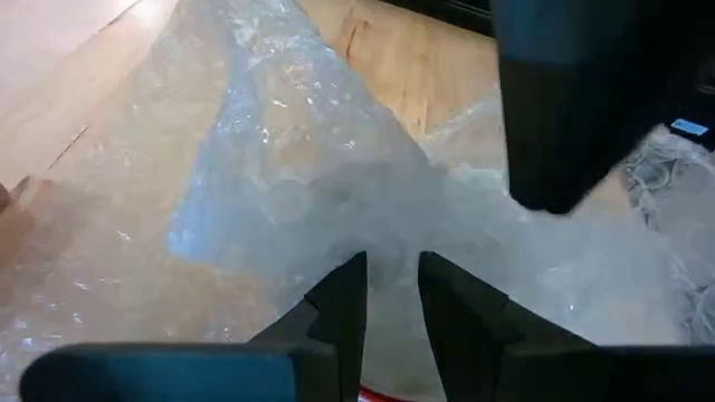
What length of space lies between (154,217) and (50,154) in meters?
0.078

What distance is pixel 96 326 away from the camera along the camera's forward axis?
0.174 m

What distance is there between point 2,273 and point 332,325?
206 millimetres

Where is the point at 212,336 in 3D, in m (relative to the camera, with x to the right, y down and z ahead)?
(-0.075, 0.067, 0.184)

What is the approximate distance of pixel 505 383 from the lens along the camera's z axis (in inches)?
2.23

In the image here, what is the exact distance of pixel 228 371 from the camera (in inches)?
1.38

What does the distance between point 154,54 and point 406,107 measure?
0.210 m

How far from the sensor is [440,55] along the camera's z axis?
1.258 feet

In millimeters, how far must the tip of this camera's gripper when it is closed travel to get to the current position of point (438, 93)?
275

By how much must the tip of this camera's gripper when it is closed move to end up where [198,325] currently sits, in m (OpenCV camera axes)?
(-0.094, 0.043, 0.076)

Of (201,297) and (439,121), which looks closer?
(201,297)

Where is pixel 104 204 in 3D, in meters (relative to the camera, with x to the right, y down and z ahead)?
(-0.149, 0.000, 0.208)

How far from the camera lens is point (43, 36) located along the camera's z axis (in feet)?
0.880

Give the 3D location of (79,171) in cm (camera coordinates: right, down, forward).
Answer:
(-17.0, -2.0, 21.6)

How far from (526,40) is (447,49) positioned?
13.81 inches

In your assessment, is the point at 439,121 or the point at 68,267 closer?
the point at 68,267

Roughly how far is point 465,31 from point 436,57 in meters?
0.081

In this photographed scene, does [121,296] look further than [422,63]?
No

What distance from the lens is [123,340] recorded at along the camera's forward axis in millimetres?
174

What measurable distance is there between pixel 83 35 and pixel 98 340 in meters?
0.242

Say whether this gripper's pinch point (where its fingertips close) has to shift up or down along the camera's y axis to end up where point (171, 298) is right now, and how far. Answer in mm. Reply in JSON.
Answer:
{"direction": "down", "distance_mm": 30}

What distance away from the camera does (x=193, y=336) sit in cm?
18.2

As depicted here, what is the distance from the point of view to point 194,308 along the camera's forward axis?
0.621 ft

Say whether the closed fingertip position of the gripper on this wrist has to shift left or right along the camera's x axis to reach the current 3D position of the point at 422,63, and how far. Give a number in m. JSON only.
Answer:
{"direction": "right", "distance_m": 0.053}

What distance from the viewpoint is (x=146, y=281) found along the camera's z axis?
0.627 ft
